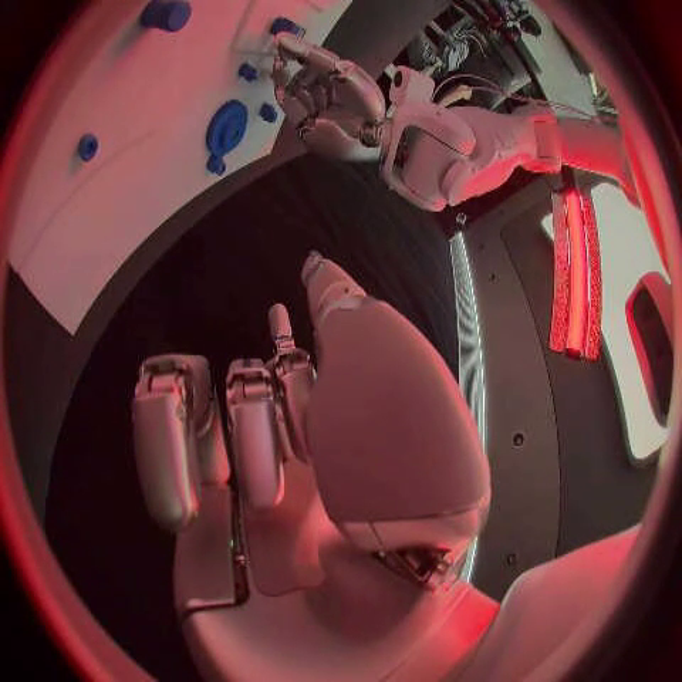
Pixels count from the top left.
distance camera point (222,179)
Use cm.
Measured from the camera, point (222,179) is 24.0 centimetres away.
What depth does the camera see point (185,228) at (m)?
The camera is separated from point (185,228) by 0.226 metres.
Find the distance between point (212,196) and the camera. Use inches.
From the viewpoint of this photo, point (212,196) is 9.7 inches away.
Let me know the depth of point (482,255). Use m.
The camera sees point (482,255) at a depth of 1.886 metres.
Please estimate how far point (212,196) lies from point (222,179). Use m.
Taking depth into account, point (212,196) and point (222,179) are 0.028 metres apart.
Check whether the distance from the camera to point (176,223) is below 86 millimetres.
No
